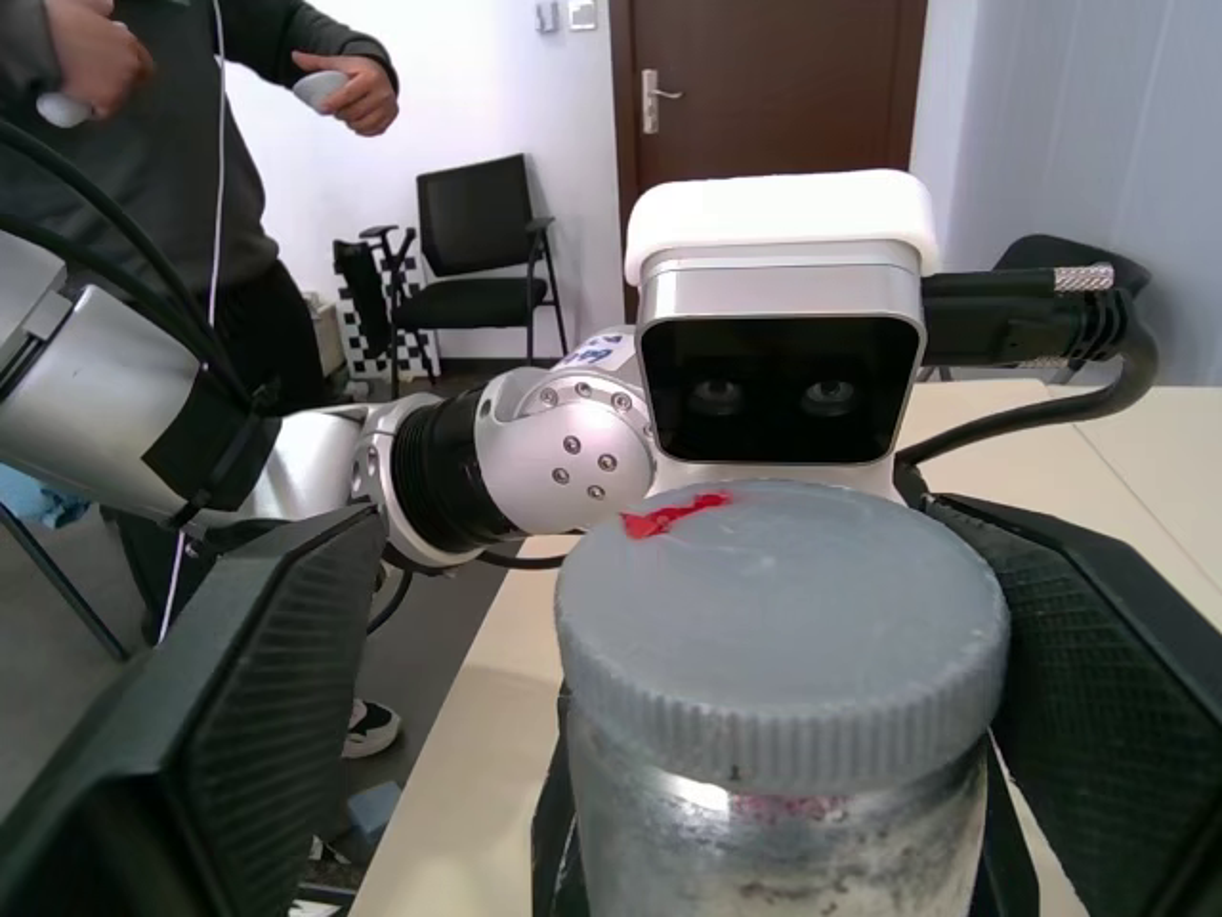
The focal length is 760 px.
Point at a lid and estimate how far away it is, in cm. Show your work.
Position in the image: (770, 635)
Edges: (560, 637), (1007, 637)
Size in the image = 1007 - 560 = 447 px
True size ≈ 4.3 cm
Depth = focal length · true size / size in the image = 760 · 4.3 / 447 = 7.3 cm
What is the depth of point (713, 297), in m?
0.109
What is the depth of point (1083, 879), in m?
0.068
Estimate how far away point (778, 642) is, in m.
0.070
